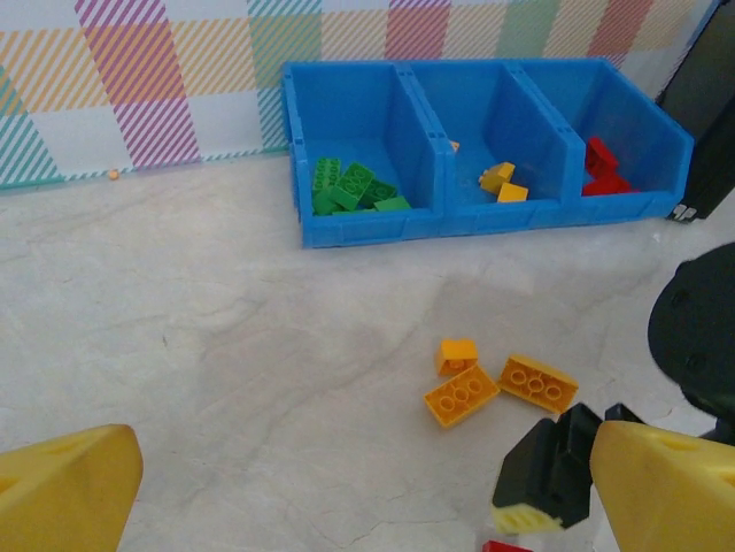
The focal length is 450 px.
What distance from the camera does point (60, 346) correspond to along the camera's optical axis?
0.42 meters

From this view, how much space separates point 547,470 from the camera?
0.23m

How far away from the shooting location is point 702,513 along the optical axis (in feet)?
0.21

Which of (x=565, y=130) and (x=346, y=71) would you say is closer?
(x=565, y=130)

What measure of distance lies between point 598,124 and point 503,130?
0.16 meters

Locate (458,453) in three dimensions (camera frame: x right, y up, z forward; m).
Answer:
(0.083, -0.149, 0.381)

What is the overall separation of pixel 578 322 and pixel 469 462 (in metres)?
0.20

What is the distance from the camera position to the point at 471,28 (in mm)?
618

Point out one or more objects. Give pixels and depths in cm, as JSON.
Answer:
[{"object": "blue three-compartment plastic tray", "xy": [379, 225], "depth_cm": 48.2}]

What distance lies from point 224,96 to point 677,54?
0.78m

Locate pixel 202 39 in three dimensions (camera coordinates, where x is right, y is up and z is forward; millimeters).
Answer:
(-184, 276, 518)

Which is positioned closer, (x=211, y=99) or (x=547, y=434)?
(x=547, y=434)

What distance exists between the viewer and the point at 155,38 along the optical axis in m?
0.50

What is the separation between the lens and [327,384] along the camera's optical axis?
0.41 m

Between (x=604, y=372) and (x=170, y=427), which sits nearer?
(x=170, y=427)

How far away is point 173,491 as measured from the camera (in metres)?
0.35

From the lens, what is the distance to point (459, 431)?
1.290ft

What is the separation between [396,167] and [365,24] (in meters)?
0.18
